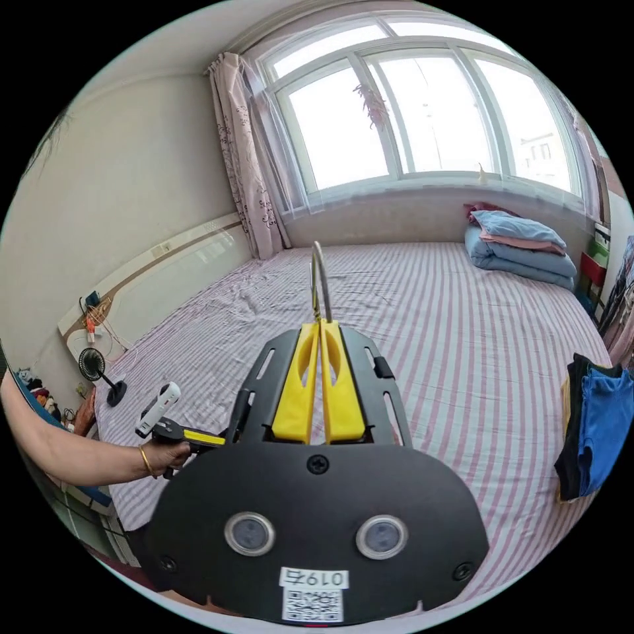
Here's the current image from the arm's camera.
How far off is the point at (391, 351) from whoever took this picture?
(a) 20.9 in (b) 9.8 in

a

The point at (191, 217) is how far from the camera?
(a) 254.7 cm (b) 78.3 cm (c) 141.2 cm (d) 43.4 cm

c

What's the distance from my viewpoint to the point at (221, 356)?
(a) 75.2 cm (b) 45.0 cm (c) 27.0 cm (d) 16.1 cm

a

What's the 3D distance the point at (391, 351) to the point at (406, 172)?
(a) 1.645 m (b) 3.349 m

a

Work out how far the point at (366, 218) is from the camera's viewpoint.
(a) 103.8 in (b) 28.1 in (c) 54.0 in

c

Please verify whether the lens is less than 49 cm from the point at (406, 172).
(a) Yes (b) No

b

